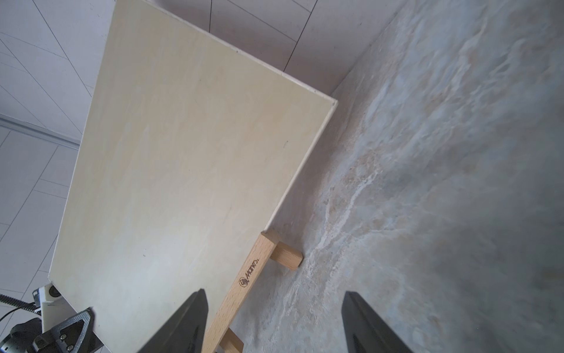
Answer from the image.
The camera sees the spot at pixel (151, 245) at a depth of 0.238 m.
The camera sees the spot at pixel (408, 258) at a depth of 0.121 m.
The camera sees the spot at pixel (319, 284) at a depth of 0.194 m.
The camera sees the spot at pixel (495, 239) at a depth of 0.088 m.
The camera sees the spot at pixel (64, 255) at a depth of 0.308 m.
The camera sees the spot at pixel (356, 164) at a depth of 0.192 m.
The distance from the camera to the spot at pixel (140, 122) comes out to 0.233 m.
